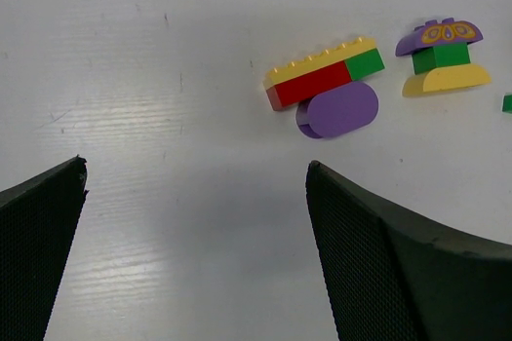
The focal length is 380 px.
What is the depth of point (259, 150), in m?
0.340
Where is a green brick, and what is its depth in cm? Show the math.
Pixel: (365, 63)
Edges: (348, 71), (381, 58)
Size in the image = √((381 − 348)² + (71 − 58)²) = 35 px
True size ≈ 3.1 cm
Depth = focal length × true size / size in the image = 380 × 3.1 / 35 = 33.7 cm
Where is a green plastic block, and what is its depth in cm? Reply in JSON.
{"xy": [430, 58], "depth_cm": 33.1}
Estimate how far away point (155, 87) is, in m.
0.337
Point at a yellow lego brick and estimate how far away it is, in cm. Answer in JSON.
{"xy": [450, 78], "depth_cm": 32.5}
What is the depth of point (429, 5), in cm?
36.1
